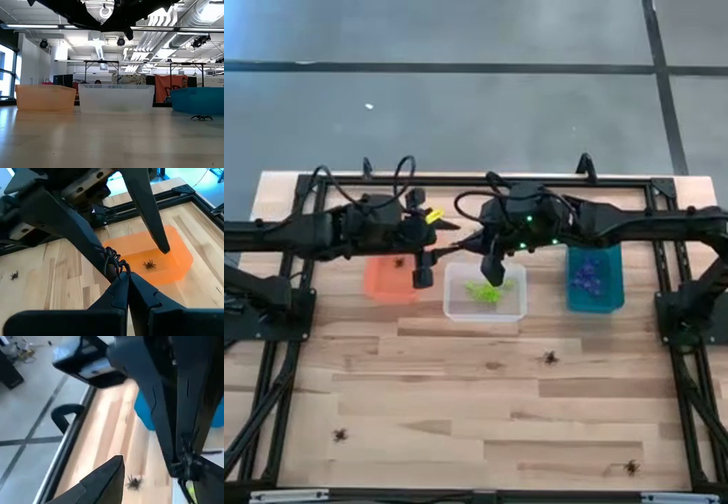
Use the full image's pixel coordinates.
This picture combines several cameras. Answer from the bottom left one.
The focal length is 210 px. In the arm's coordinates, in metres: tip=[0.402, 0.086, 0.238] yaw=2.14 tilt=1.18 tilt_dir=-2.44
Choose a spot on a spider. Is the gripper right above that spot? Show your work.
Spider: at (187, 467)
Going straight down, the gripper lands at: (160, 466)
Gap right in the image: about 0.013 m
Gap up in the image: about -0.007 m
Image right, in the arm's axes = (cos(yaw), sin(yaw)) = (cos(2.14), sin(2.14)) = (-0.539, 0.842)
Image up, in the arm's axes = (-sin(yaw), cos(yaw)) = (-0.842, -0.539)
Move = gap right * image right + gap up * image up = 0.013 * (-0.539, 0.842) + (-0.007) * (-0.842, -0.539) = (-0.001, 0.015) m
Goal = tip + move = (0.402, 0.086) + (-0.001, 0.015) = (0.401, 0.101) m
Distance to move = sqrt((-0.001)^2 + 0.015^2) = 0.015 m
Lined up (within 0.02 m)? 0.015 < 0.02, so yes
